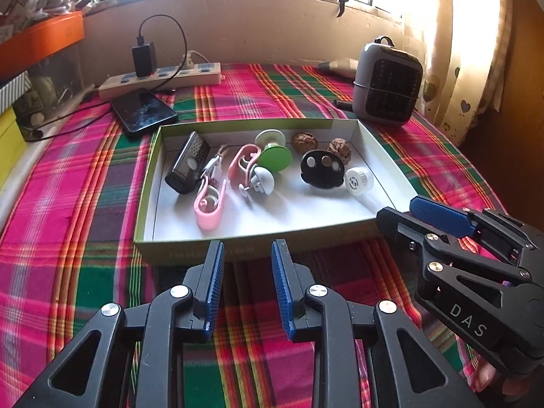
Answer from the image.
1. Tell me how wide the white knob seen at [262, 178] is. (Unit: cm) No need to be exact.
Approx. 2 centimeters.
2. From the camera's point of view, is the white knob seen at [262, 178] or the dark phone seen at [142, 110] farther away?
The dark phone.
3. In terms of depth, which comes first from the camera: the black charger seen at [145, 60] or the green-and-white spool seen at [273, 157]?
The green-and-white spool.
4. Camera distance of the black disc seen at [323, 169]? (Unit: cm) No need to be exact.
Approx. 22 centimeters.
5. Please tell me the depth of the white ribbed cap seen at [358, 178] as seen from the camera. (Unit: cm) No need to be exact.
Approx. 21 centimeters.
